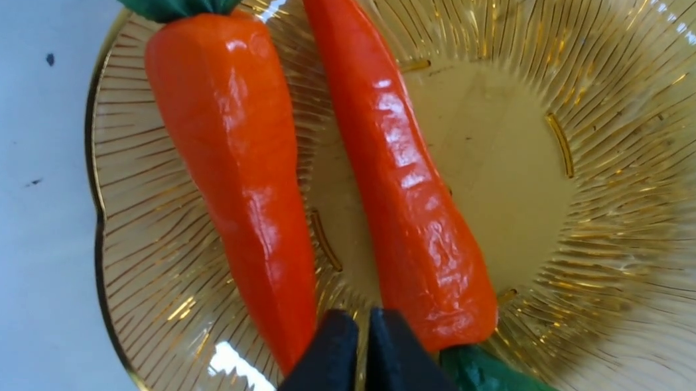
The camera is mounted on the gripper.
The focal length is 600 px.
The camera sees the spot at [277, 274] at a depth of 19.2cm.
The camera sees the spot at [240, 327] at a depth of 22.6cm.
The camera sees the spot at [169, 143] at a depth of 20.3cm.
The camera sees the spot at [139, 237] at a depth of 20.4cm.
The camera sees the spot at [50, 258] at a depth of 23.3cm.
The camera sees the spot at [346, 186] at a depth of 22.7cm.
